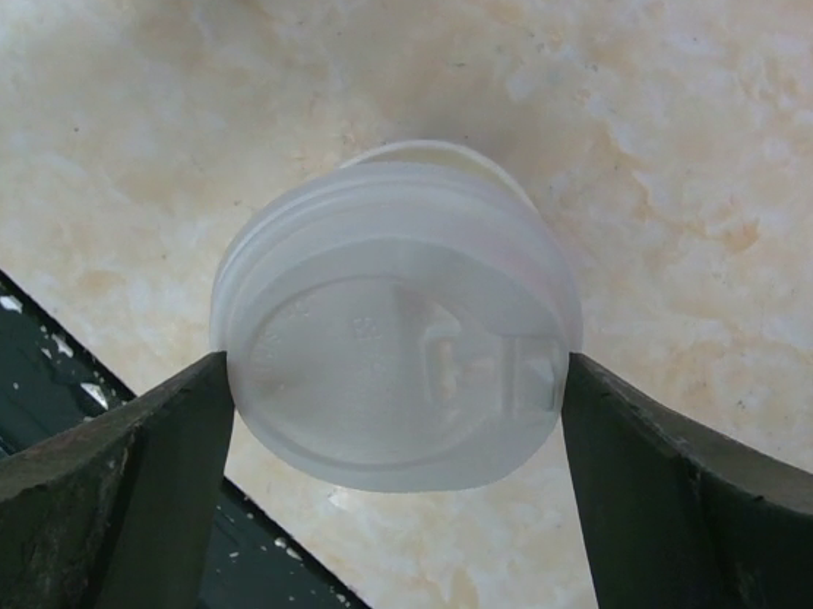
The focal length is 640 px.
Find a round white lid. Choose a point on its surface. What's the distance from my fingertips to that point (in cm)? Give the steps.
Where the fingertips would meet: pixel (398, 362), depth ~ 14.9 cm
Round white lid: pixel (395, 327), depth ~ 13.0 cm
Forward = object depth - fingertip depth = 13.0 - 14.9 = -1.9 cm
Right of the fingertips ~ 0.0 cm
Down from the fingertips ~ -1.0 cm
Distance = sqrt(forward**2 + right**2 + down**2) = sqrt((-1.9)**2 + 0.0**2 + (-1.0)**2) = 2.1 cm
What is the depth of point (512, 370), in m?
0.133
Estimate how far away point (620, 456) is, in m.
0.106
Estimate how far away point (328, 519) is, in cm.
33.7
